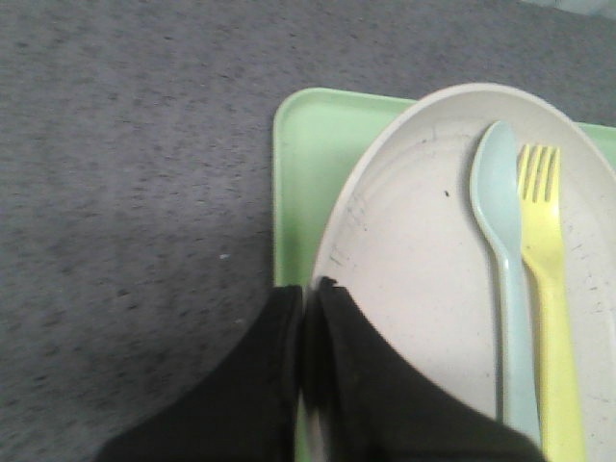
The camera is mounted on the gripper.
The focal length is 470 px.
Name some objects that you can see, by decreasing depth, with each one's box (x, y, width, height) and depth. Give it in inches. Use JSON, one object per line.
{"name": "green tray", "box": [273, 88, 343, 198], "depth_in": 12.1}
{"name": "light blue spoon", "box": [470, 121, 70, 325], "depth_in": 7.1}
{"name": "yellow fork", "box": [518, 145, 67, 317], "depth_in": 6.6}

